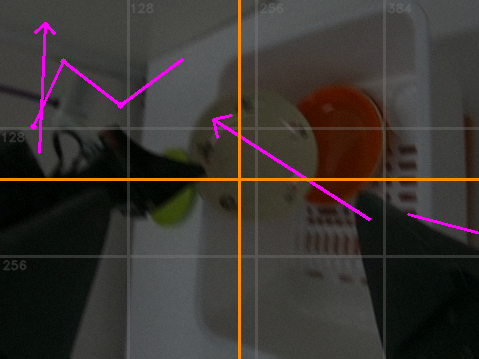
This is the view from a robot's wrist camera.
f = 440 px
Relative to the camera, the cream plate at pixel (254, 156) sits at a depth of 514mm.
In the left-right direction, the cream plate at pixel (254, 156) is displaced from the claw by 13mm right.
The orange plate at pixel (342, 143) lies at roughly 541mm from the camera.
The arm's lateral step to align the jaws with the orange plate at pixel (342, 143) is 123mm right.
